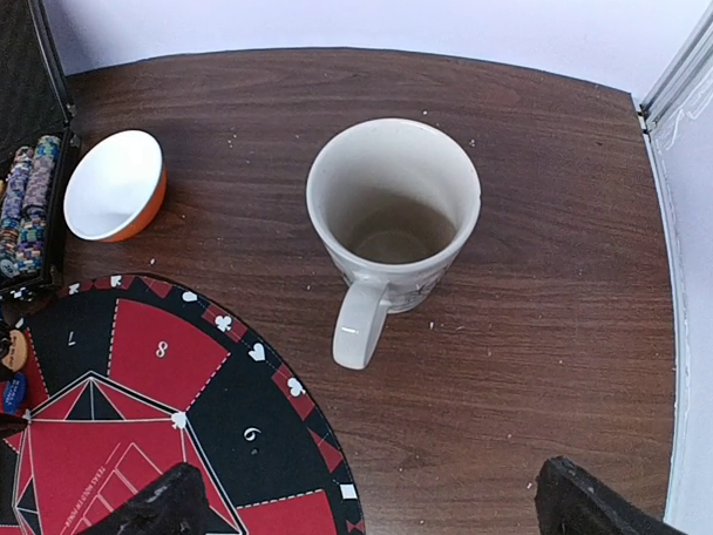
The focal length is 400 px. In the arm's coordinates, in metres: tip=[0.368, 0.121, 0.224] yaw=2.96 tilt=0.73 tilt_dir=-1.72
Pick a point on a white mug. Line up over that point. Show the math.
White mug: at (393, 221)
Spot straight below the gripper: (379, 434)
Error right in the image ≈ 0.015 m
Error up in the image ≈ 0.165 m
Image right, in the arm's axes = (cos(yaw), sin(yaw)) = (cos(2.96), sin(2.96)) = (-0.984, 0.181)
Image up, in the arm's axes = (-sin(yaw), cos(yaw)) = (-0.181, -0.984)
Move = error right * image right + error up * image up = 0.015 * (-0.984, 0.181) + 0.165 * (-0.181, -0.984) = (-0.045, -0.160) m
Target = tip + move = (0.368, 0.121) + (-0.045, -0.160) = (0.323, -0.039) m
Distance to move = sqrt((-0.045)^2 + (-0.160)^2) = 0.166 m
Lined up to begin with (within 0.02 m)? 0.166 >= 0.02, so no
